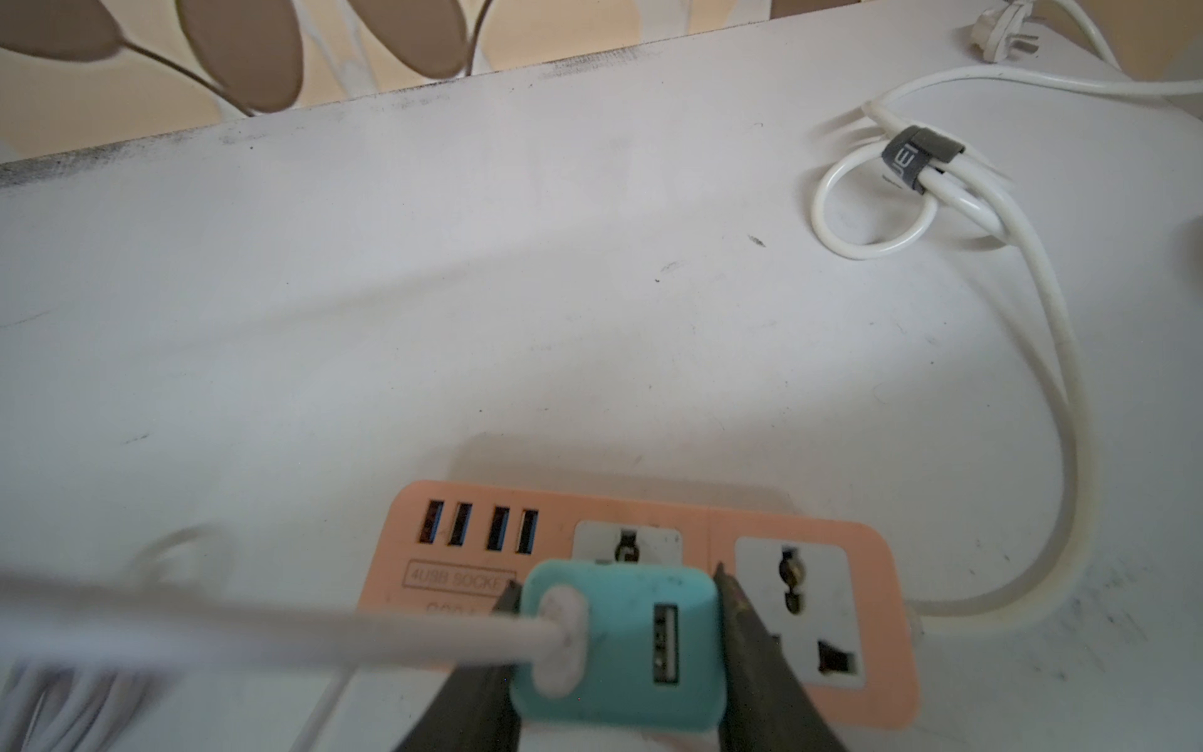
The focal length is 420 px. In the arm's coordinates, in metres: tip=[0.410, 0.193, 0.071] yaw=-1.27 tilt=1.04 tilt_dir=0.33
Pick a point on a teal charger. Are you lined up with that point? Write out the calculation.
Teal charger: at (624, 643)
Spot straight below the gripper: (614, 609)
Error right in the image ≈ 0.002 m
Error up in the image ≈ -0.007 m
Image right, in the arm's axes = (cos(yaw), sin(yaw)) = (cos(-1.27), sin(-1.27)) = (0.296, -0.955)
Image up, in the arm's axes = (-sin(yaw), cos(yaw)) = (0.955, 0.296)
Move = error right × image right + error up × image up = 0.002 × (0.296, -0.955) + (-0.007) × (0.955, 0.296) = (-0.006, -0.004) m
Goal = tip + move = (0.410, 0.193) + (-0.006, -0.004) = (0.404, 0.189) m
Distance to move = √((-0.006)² + (-0.004)²) = 0.007 m
Lined up (within 0.02 m)? 0.007 < 0.02, so yes
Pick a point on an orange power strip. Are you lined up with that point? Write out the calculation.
Orange power strip: at (879, 586)
Spot straight below the gripper: (614, 609)
Error right in the image ≈ 0.078 m
Error up in the image ≈ 0.009 m
Image right, in the arm's axes = (cos(yaw), sin(yaw)) = (cos(-1.27), sin(-1.27)) = (0.296, -0.955)
Image up, in the arm's axes = (-sin(yaw), cos(yaw)) = (0.955, 0.296)
Move = error right × image right + error up × image up = 0.078 × (0.296, -0.955) + 0.009 × (0.955, 0.296) = (0.032, -0.072) m
Goal = tip + move = (0.410, 0.193) + (0.032, -0.072) = (0.442, 0.121) m
Distance to move = √(0.032² + (-0.072)²) = 0.079 m
Lined up (within 0.02 m)? 0.079 ≥ 0.02, so no
